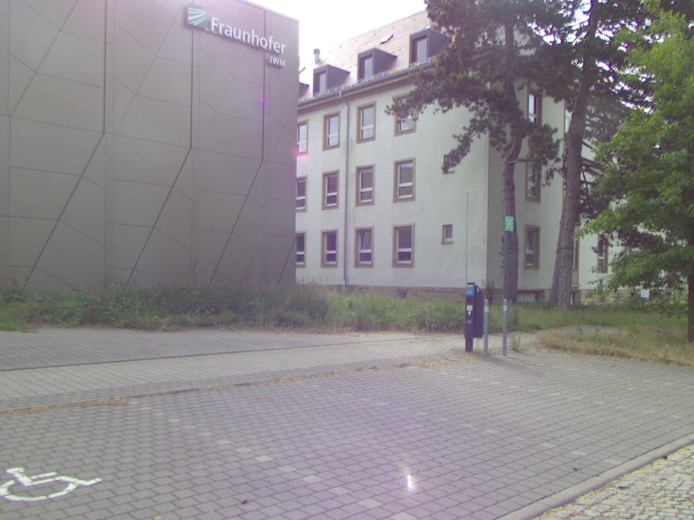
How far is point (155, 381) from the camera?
325 inches

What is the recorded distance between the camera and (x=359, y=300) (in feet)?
53.6

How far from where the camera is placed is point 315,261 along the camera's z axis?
129ft

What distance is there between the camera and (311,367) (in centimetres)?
998

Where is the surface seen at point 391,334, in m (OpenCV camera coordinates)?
(1.07, 1.72, 15.36)

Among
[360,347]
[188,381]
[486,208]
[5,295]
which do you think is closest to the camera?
[188,381]

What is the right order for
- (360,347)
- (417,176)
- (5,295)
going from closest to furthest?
1. (360,347)
2. (5,295)
3. (417,176)

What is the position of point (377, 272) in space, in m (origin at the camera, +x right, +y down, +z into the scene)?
(1.67, 0.65, 35.60)

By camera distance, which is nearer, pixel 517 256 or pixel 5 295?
pixel 5 295

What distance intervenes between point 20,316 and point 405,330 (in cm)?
902

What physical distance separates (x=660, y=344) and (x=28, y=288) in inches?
590

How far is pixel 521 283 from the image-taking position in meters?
32.5

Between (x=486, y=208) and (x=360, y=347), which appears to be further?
(x=486, y=208)

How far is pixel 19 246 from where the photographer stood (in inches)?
626

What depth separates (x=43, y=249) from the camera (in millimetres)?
16263

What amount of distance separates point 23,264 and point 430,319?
10.7m

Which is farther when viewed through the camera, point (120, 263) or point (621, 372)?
point (120, 263)

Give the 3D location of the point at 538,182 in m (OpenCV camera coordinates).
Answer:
(10.08, -3.94, 33.97)

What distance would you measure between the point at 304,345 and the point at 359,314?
400cm

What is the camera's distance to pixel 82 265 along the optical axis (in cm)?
1696

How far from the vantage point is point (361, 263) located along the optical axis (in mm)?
36481

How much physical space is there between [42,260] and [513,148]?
18.4 metres

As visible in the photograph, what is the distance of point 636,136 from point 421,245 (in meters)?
18.6
